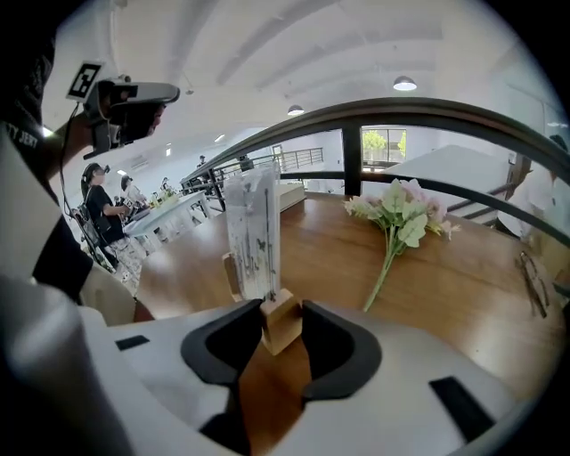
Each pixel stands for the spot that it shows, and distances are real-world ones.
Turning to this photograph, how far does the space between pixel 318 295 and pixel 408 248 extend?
165mm

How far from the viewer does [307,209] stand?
1.202ft

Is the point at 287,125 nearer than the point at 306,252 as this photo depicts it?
No

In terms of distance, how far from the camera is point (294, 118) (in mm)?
430

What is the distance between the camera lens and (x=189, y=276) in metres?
0.22

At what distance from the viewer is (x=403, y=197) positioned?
7.20 inches

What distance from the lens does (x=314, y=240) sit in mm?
245

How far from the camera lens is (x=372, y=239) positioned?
212 mm

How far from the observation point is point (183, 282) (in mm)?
209

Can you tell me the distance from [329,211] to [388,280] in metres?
0.22

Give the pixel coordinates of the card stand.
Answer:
(282, 322)

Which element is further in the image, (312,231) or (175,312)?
(312,231)

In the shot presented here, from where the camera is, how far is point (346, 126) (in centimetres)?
34.1

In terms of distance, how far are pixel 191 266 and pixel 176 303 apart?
0.303 feet

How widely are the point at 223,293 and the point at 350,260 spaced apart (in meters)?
0.19

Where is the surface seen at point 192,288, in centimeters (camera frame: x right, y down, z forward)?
(-15.8, 9.4, 19.5)

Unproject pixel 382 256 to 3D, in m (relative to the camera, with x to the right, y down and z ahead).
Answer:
(0.144, 0.036, 0.173)

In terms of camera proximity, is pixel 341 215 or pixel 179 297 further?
pixel 341 215
